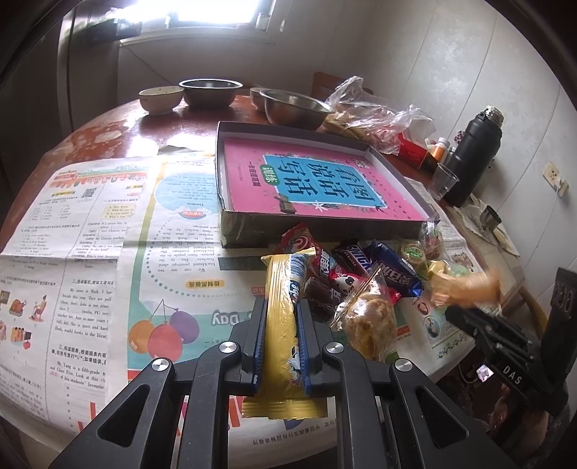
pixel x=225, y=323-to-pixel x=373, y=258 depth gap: 1.3 inches
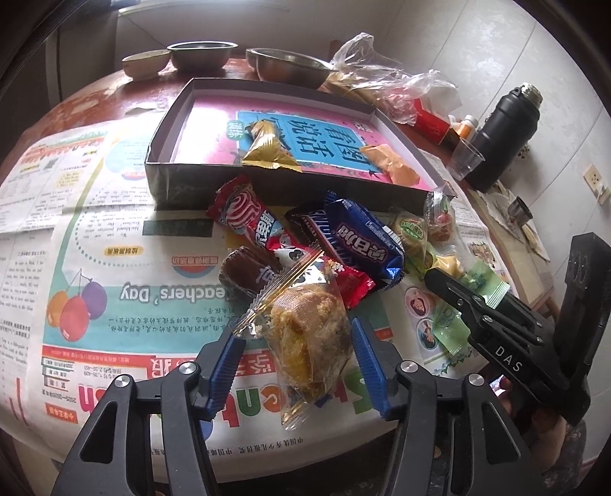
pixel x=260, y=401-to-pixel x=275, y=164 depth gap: 1.6 inches
